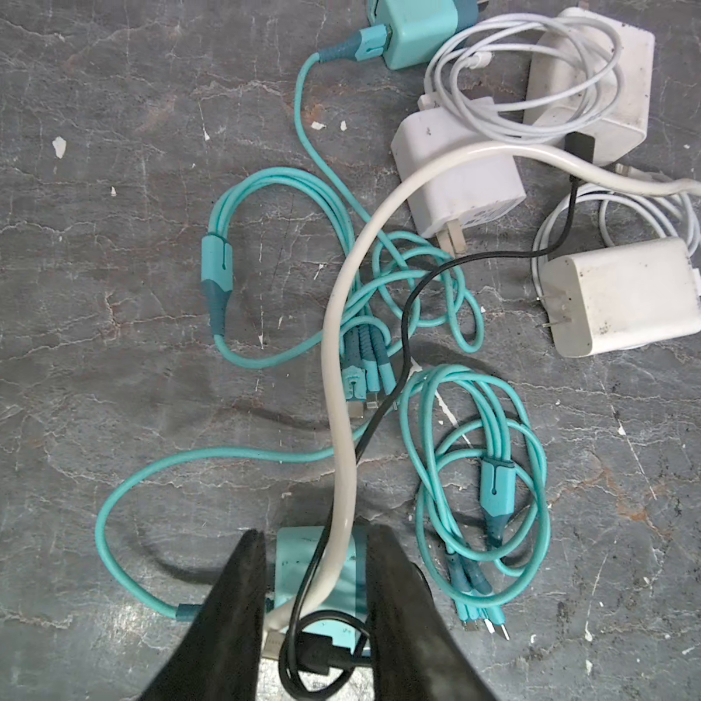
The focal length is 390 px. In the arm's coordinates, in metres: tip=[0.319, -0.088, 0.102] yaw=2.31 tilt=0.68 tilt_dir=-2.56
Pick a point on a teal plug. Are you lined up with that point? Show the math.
Teal plug: pixel (347, 594)
Where the gripper would land if lowered straight down: (293, 491)
Offset right in the picture ~ 0.019 m
Offset up in the picture ~ -0.032 m
Picture right, in the arm's axes = (cos(yaw), sin(yaw)) = (cos(2.31), sin(2.31)) = (-0.674, 0.739)
Picture up, in the arm's axes = (-sin(yaw), cos(yaw)) = (-0.739, -0.674)
Move = offset right * picture right + offset up * picture up = 0.019 * (-0.674, 0.739) + (-0.032) * (-0.739, -0.674) = (0.011, 0.036) m
New position = tip + move = (0.319, -0.088) + (0.011, 0.036) = (0.330, -0.052) m
Distance to move = sqrt(0.011**2 + 0.036**2) = 0.038 m
Lined up (within 0.02 m)? 0.038 >= 0.02, so no
